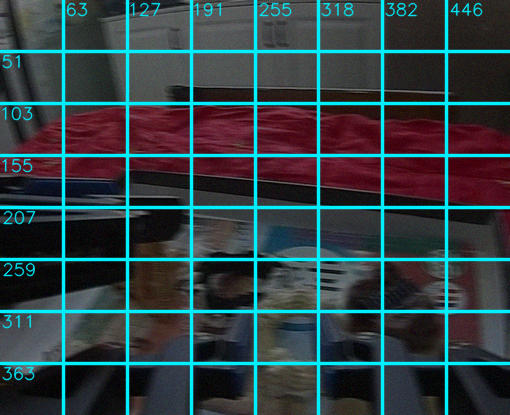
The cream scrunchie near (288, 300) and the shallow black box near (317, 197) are 10 centimeters apart.
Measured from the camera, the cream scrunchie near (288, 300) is 24 centimeters away.
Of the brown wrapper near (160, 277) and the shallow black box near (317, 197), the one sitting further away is the shallow black box.
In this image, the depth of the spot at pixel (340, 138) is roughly 47 centimeters.
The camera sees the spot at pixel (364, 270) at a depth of 28 centimeters.
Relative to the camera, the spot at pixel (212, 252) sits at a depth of 30 centimeters.
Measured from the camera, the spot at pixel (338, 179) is 39 centimeters away.
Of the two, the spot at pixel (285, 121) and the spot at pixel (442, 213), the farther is the spot at pixel (285, 121).
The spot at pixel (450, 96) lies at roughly 51 centimeters from the camera.
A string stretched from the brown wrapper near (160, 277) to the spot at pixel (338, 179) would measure 20 centimeters.
